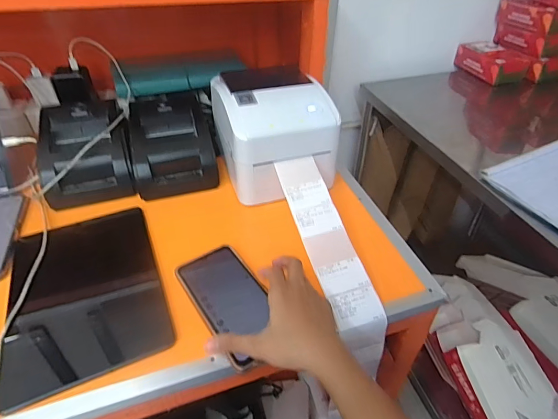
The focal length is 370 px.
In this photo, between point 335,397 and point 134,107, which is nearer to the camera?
point 335,397

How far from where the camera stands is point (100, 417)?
0.40m

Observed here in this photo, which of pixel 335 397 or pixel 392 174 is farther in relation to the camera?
pixel 392 174

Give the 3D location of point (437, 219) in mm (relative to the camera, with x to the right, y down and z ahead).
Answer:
(635, 35, 1443)

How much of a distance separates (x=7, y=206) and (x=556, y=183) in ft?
3.06

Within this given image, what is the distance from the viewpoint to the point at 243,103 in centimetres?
53.8

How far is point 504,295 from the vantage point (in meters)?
1.18

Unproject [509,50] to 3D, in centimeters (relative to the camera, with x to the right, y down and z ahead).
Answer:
(67.7, -46.8, 102.4)

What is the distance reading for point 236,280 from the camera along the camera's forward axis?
18.95 inches

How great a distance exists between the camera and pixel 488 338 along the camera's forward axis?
1.08 m

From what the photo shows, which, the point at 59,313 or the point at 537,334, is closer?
the point at 537,334

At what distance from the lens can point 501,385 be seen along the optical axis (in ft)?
3.46

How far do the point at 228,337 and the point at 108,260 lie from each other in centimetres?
27.5

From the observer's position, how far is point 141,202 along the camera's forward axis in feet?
1.95

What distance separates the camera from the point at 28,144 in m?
0.62

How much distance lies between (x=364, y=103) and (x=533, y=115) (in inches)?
25.06

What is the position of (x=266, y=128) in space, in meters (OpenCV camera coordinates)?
(-0.017, -0.118, 0.525)

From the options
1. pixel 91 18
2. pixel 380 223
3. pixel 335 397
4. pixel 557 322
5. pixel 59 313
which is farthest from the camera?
pixel 59 313

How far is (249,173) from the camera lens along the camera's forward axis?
56.0cm

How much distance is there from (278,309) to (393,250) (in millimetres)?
217

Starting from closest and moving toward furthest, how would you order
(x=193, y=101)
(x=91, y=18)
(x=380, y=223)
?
(x=380, y=223) → (x=193, y=101) → (x=91, y=18)

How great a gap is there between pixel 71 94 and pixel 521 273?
1278mm

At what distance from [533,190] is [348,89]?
715 millimetres
